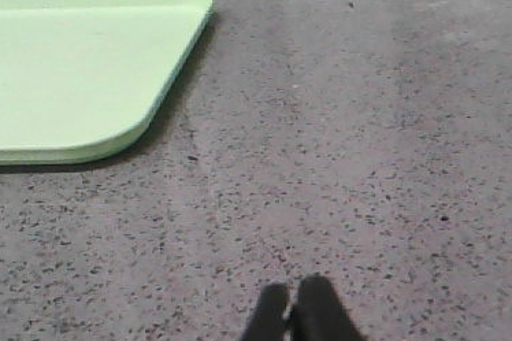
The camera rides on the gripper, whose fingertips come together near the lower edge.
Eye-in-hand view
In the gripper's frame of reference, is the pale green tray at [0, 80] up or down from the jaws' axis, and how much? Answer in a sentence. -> In the gripper's own frame, the vertical correction needed to align with the pale green tray at [0, 80] is 38 millimeters down.
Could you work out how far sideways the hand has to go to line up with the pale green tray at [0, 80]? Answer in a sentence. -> With respect to the gripper tips, the lateral displacement of the pale green tray at [0, 80] is 185 millimeters left.
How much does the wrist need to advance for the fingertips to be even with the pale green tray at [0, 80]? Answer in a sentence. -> The approach-axis offset between the TCP and the pale green tray at [0, 80] is 310 millimeters.
